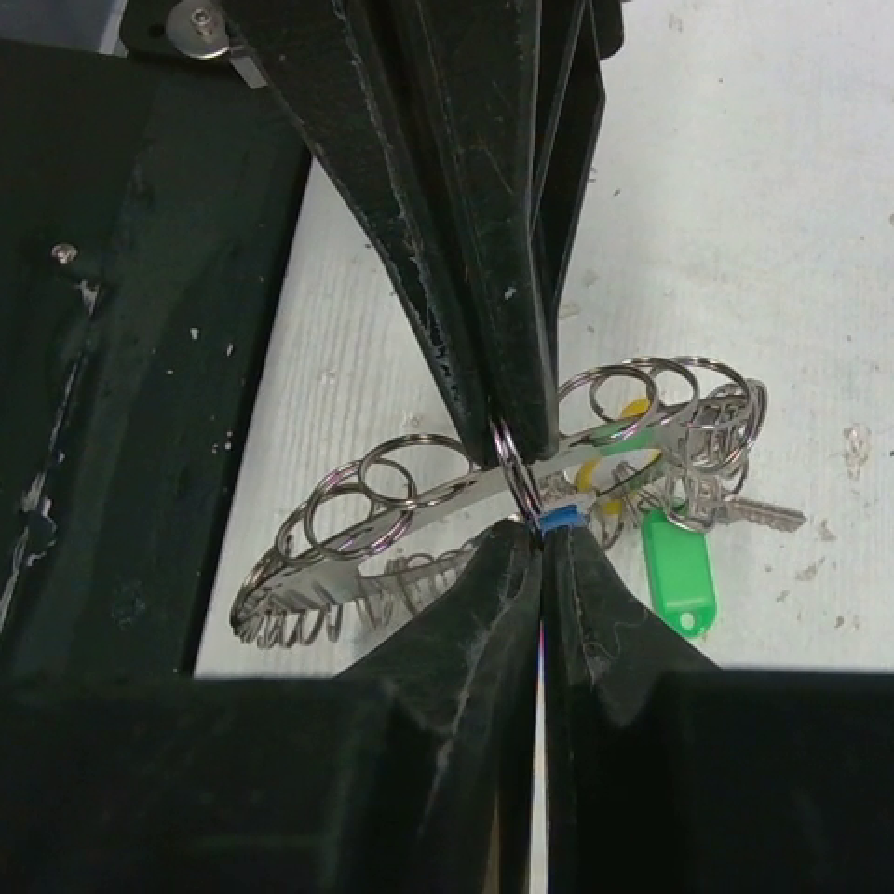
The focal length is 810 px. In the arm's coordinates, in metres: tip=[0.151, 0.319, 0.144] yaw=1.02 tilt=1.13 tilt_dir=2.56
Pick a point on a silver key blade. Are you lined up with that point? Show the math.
Silver key blade: at (751, 507)
Where the gripper would land, going straight down: (520, 599)
Gap right in the picture: about 0.085 m
Gap up in the picture: about 0.034 m
Picture right, in the arm's axes = (cos(yaw), sin(yaw)) = (cos(1.02), sin(1.02)) = (0.523, 0.852)
Picture up, in the arm's axes = (-sin(yaw), cos(yaw)) = (-0.852, 0.523)
Move = gap right * picture right + gap up * picture up = 0.085 * (0.523, 0.852) + 0.034 * (-0.852, 0.523) = (0.015, 0.090) m
New position = tip + move = (0.151, 0.319) + (0.015, 0.090) = (0.166, 0.409) m
Distance to move = sqrt(0.015^2 + 0.090^2) = 0.091 m
Lined up (within 0.02 m)? 0.091 >= 0.02, so no
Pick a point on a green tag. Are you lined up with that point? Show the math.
Green tag: at (680, 568)
Where the gripper would land, going straight down: (520, 599)
Gap right in the picture: about 0.056 m
Gap up in the picture: about 0.011 m
Picture right, in the arm's axes = (cos(yaw), sin(yaw)) = (cos(1.02), sin(1.02)) = (0.523, 0.852)
Picture up, in the arm's axes = (-sin(yaw), cos(yaw)) = (-0.852, 0.523)
Move = gap right * picture right + gap up * picture up = 0.056 * (0.523, 0.852) + 0.011 * (-0.852, 0.523) = (0.020, 0.053) m
New position = tip + move = (0.151, 0.319) + (0.020, 0.053) = (0.171, 0.372) m
Distance to move = sqrt(0.020^2 + 0.053^2) = 0.057 m
Lined up (within 0.02 m)? 0.057 >= 0.02, so no
